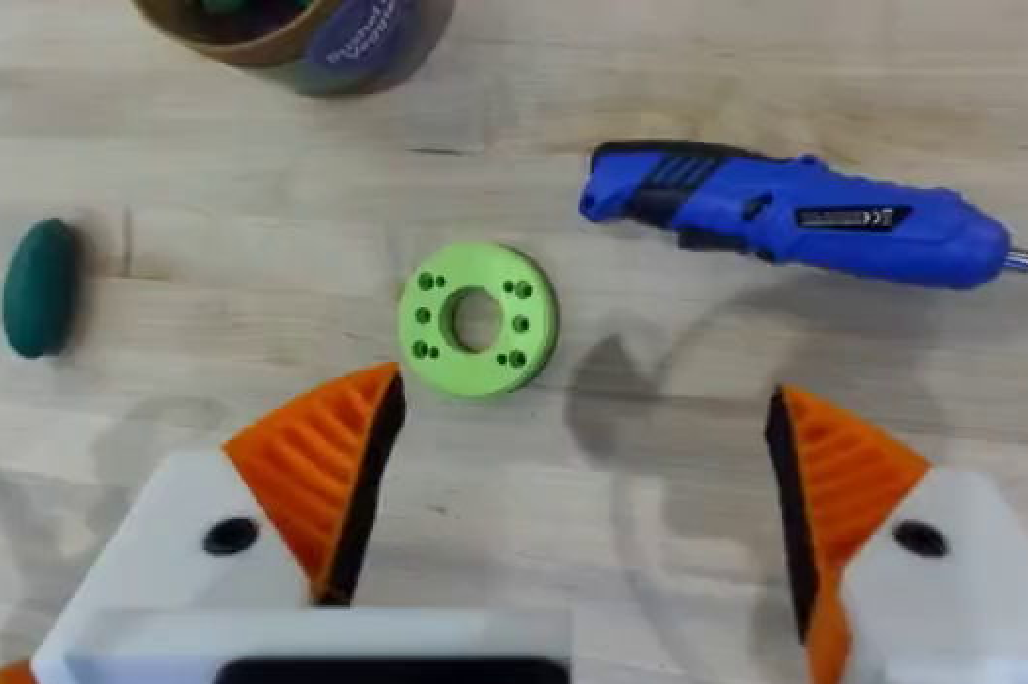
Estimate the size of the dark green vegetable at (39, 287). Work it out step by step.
Physical size ≈ 8.9 cm
Endpoints: (34, 357), (45, 220)
Apparent size = √((45 - 34)² + (357 - 220)²) = 137 px
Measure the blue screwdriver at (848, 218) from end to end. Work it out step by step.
Physical size ≈ 20.0 cm
Endpoints: (590, 176), (1013, 245)
Apparent size = √((1013 - 590)² + (245 - 176)²) = 429 px
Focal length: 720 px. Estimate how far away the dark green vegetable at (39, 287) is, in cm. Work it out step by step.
Distance = focal length · physical size / apparent size = 720 · 8.9 / 137 = 46.8 cm
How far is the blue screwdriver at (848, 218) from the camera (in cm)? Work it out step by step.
Distance = focal length · physical size / apparent size = 720 · 20.0 / 429 = 33.6 cm
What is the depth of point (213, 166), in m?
0.463
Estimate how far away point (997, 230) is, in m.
0.326
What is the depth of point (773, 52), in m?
0.386
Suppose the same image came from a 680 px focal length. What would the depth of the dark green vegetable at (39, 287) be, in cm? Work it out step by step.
Distance = focal length · physical size / apparent size = 680 · 8.9 / 137 = 44.2 cm
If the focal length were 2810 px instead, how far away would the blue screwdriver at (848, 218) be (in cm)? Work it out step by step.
Distance = focal length · physical size / apparent size = 2810 · 20.0 / 429 = 131.0 cm
